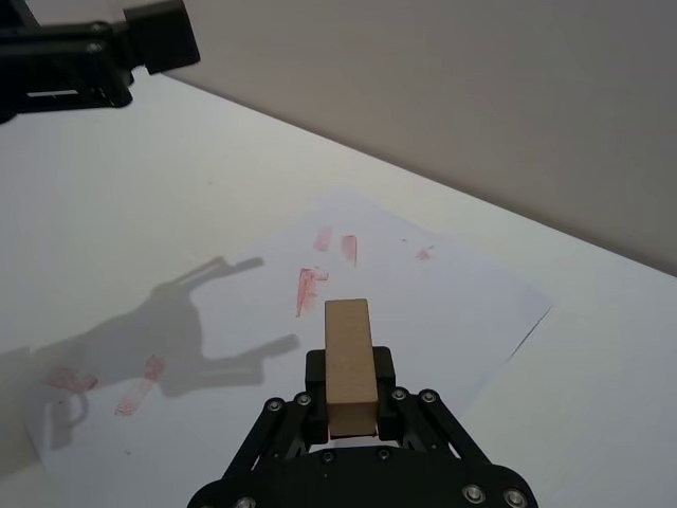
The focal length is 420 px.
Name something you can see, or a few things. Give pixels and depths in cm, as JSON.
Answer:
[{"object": "stamp", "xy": [349, 363], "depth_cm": 15.9}]

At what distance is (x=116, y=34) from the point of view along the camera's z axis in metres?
0.140

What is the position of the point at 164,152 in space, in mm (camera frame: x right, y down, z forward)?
(-195, -114, 466)

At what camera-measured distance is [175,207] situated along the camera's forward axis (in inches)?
15.46

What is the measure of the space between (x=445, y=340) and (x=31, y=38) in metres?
0.254

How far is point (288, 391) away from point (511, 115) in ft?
0.875

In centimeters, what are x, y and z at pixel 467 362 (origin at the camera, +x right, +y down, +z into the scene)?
(8.1, 6.8, 26.1)

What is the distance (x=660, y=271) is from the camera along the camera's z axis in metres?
0.305

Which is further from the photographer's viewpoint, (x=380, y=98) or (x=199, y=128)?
(x=199, y=128)

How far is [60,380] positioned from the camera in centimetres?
26.2

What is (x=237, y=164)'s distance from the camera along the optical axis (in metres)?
0.445

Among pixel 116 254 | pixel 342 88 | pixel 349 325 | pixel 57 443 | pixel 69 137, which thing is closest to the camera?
pixel 349 325

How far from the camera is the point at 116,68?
0.139 metres

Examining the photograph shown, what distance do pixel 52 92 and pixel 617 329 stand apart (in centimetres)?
32.7

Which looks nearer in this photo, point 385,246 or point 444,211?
point 385,246

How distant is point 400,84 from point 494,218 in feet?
0.492

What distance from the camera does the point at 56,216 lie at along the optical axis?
389mm

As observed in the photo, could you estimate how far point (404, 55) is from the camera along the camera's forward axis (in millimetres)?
364
